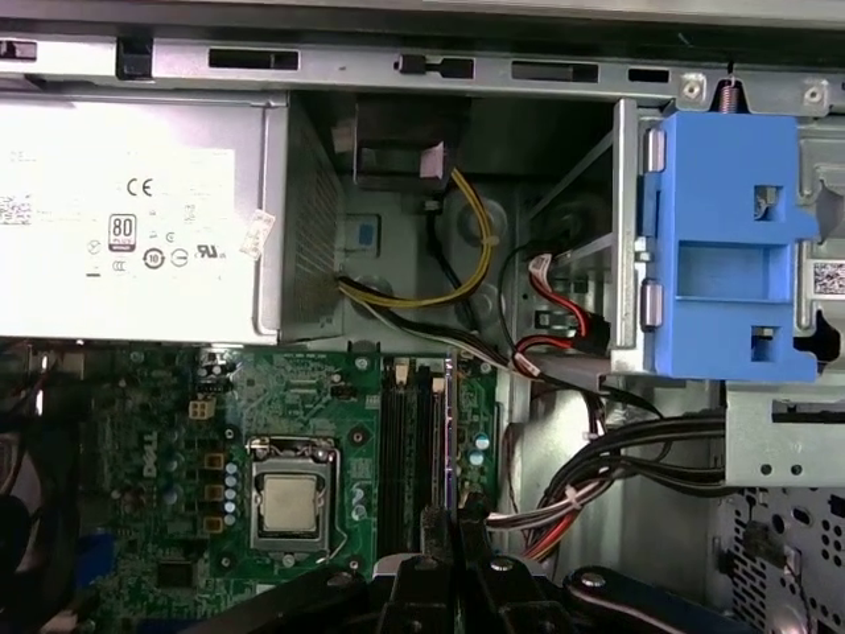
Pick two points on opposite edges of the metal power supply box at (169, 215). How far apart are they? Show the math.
True size ≈ 7.9 cm
Endpoints: (166, 341), (172, 92)
Size in the image = √((172 − 166)² + (341 − 92)²) = 249 px
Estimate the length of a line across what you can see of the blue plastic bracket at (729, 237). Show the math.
True size ≈ 8.0 cm
Endpoints: (727, 379), (732, 115)
Size in the image = √((732 − 727)² + (379 − 115)²) = 264 px
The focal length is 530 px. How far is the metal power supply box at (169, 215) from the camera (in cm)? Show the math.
Depth = focal length × true size / size in the image = 530 × 7.9 / 249 = 16.8 cm
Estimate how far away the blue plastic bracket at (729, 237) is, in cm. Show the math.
Depth = focal length × true size / size in the image = 530 × 8.0 / 264 = 16.1 cm
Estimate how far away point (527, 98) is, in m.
0.164
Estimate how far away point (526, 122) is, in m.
0.192
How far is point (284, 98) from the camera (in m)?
0.166
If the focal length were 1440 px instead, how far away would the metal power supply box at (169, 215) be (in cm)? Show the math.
Depth = focal length × true size / size in the image = 1440 × 7.9 / 249 = 45.7 cm
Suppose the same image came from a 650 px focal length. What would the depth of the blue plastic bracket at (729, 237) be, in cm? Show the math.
Depth = focal length × true size / size in the image = 650 × 8.0 / 264 = 19.7 cm
